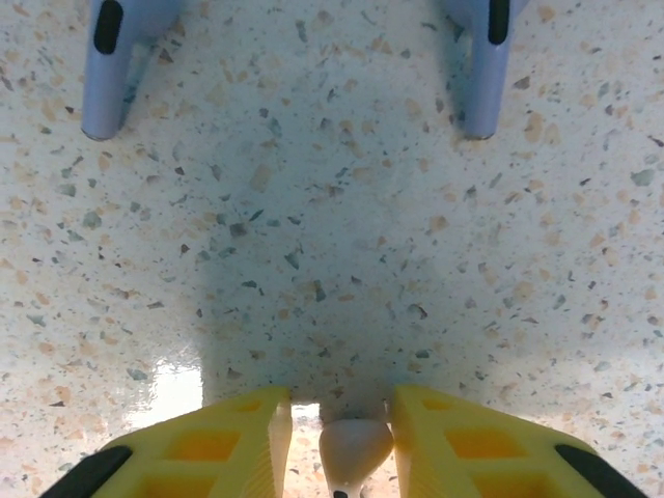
How far do you reckon the spot at column 160, row 33 is from the spot at column 269, row 356 (cm)?
In the real scene, the spot at column 160, row 33 and the spot at column 269, row 356 are separated by 6.6 cm, point to point.
What depth would a depth sensor at the camera report for the spot at column 404, row 357 (cm)?
In camera coordinates, the spot at column 404, row 357 has a depth of 9.1 cm.
Looking at this photo, what's the depth of the spot at column 306, row 203 (cm)?
The spot at column 306, row 203 has a depth from the camera of 8.1 cm.
Find the depth of the spot at column 269, row 356. Answer in cm.
The distance between the lens and the spot at column 269, row 356 is 9.0 cm.
I need the actual distance from the spot at column 546, row 315 to the spot at column 605, row 449, not the on-screen one. Answer in cm.
From the spot at column 546, row 315 to the spot at column 605, row 449 it is 4.2 cm.
Depth reading at the spot at column 160, row 33 (cm)?
From where the picture was taken, the spot at column 160, row 33 is about 7.0 cm away.
Depth to the spot at column 605, row 449, please. Answer in cm.
The image puts the spot at column 605, row 449 at a depth of 10.0 cm.
Along the viewing direction, how far away is the spot at column 546, row 315 (cm)?
In camera coordinates, the spot at column 546, row 315 has a depth of 9.0 cm.
